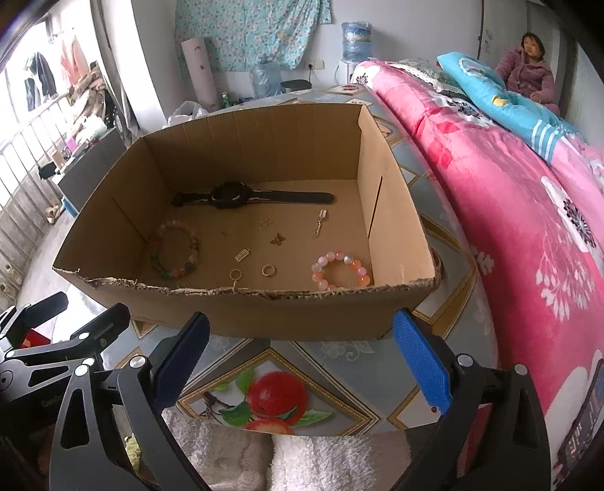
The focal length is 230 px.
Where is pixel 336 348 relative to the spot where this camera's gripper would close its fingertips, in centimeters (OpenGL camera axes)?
(3.1, -5.0, -6.0)

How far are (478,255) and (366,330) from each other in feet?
0.789

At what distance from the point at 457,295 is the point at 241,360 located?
0.739 ft

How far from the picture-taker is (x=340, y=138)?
258mm

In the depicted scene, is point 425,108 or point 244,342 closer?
point 244,342

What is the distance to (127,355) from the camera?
18.7 cm

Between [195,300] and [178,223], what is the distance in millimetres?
206

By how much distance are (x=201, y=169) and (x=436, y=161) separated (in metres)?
0.410

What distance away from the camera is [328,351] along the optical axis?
7.41 inches

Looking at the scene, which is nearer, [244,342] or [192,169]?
[244,342]

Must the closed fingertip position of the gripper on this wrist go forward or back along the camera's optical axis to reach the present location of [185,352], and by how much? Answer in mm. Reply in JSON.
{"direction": "back", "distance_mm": 48}

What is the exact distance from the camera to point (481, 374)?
5.2cm

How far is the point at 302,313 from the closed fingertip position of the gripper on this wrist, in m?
0.006

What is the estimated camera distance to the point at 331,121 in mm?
240

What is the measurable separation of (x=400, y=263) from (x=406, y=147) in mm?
308

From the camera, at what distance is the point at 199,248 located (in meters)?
0.262

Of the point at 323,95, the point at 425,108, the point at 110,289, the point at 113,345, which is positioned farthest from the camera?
the point at 323,95

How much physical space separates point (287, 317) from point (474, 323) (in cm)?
19.7

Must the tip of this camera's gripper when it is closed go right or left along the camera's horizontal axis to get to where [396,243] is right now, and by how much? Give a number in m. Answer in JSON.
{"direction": "right", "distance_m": 0.066}

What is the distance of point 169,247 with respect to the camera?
0.874ft

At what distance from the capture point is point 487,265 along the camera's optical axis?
0.800 feet

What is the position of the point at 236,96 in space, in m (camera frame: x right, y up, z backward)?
(-0.602, 1.463, -1.808)

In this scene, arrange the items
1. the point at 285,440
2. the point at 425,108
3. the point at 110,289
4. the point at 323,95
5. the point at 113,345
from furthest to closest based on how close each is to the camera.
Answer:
the point at 323,95
the point at 425,108
the point at 113,345
the point at 285,440
the point at 110,289

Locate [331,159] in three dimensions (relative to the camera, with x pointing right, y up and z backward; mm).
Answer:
(41, 117, -285)

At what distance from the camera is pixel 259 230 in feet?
0.884

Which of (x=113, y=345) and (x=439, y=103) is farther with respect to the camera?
(x=439, y=103)

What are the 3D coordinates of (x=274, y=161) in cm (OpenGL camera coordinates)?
(-3.3, 11.7, -29.0)
